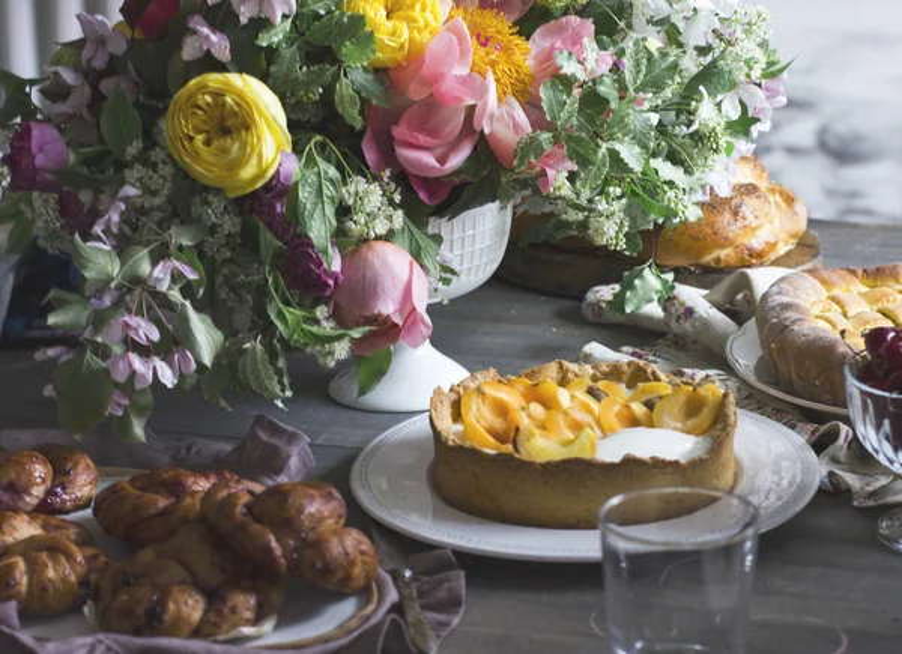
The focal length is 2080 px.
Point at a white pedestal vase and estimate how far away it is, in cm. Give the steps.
Pixel: (424, 360)
Edges: (379, 411), (499, 205)
Size in the image = √((499 - 379)² + (411 - 205)²) = 238 px
Real size ≈ 18.3 cm
Distance from the camera = focal length · real size / size in the image = 2080 · 18.3 / 238 = 159.9 cm
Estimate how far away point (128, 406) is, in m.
1.381
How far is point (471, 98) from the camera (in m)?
1.384
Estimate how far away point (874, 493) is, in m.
1.402
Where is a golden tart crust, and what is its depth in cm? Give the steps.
Pixel: (569, 475)
Edges: (433, 466), (734, 454)
Size in the image = √((734 - 433)² + (466 - 454)²) = 301 px
Real size ≈ 19.1 cm
Distance from the camera = focal length · real size / size in the image = 2080 · 19.1 / 301 = 132.0 cm
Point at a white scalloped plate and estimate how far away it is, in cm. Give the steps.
Pixel: (454, 528)
Edges: (360, 501), (815, 483)
Size in the image = √((815 - 360)² + (501 - 483)²) = 455 px
Real size ≈ 30.2 cm
Distance from the camera = focal length · real size / size in the image = 2080 · 30.2 / 455 = 138.1 cm
